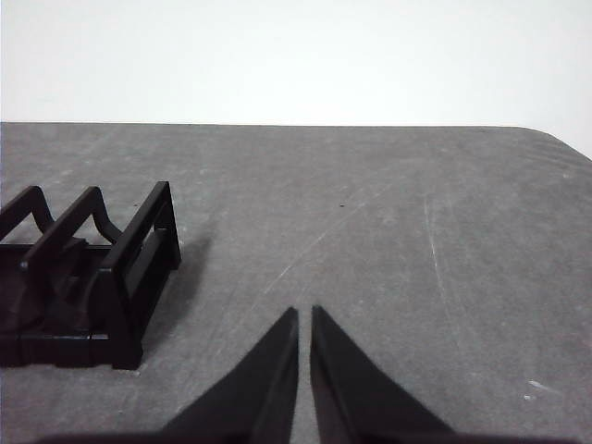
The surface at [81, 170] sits 53.8 cm from the camera.
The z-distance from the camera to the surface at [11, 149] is 59.5 cm.
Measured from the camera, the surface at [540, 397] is 25.7 cm away.
